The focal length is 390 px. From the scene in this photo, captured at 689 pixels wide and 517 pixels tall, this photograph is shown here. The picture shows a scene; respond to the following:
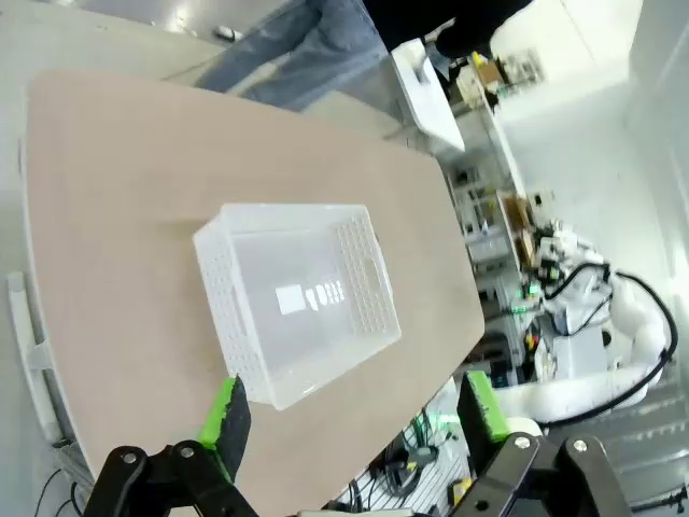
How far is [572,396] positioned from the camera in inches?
31.88

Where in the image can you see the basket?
(215, 285)

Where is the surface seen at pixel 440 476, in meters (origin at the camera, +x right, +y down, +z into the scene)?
(0.291, 0.638, 1.027)

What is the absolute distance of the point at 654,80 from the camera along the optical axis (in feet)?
8.740

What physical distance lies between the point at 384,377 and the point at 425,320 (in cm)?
22.8

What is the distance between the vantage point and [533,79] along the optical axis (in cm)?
401.4

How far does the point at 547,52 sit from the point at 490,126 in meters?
1.523

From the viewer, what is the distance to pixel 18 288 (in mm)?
841

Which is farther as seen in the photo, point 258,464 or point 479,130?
point 479,130

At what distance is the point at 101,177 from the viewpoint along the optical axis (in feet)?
1.109

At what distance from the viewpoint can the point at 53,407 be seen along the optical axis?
858 millimetres

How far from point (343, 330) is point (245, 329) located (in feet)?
0.844

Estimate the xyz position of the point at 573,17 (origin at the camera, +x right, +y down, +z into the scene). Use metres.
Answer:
(2.778, -2.980, 3.451)

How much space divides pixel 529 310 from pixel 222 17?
8.457 feet

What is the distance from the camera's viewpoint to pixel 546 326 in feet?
8.179

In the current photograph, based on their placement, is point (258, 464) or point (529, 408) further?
point (529, 408)

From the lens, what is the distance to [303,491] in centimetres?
44.7
